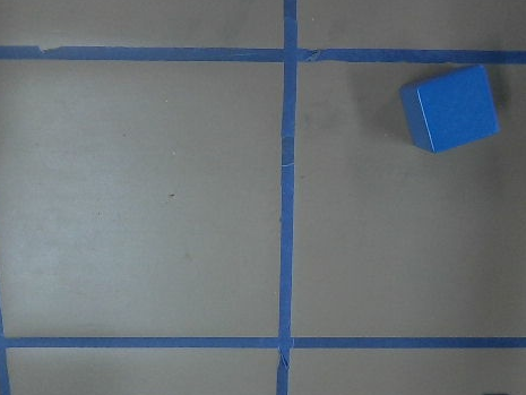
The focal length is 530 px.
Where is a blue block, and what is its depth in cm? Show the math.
Position in the image: (450, 112)
Edge pixels: (407, 122), (491, 98)
Span in the image = √((491 − 407)² + (122 − 98)²) = 87 px
Actual span ≈ 6.2 cm
Distance = focal length × actual span ÷ span in the image = 530 × 6.2 ÷ 87 = 37.8 cm
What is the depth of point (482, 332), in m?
0.461
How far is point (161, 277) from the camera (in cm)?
44.3
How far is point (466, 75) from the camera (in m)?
0.361
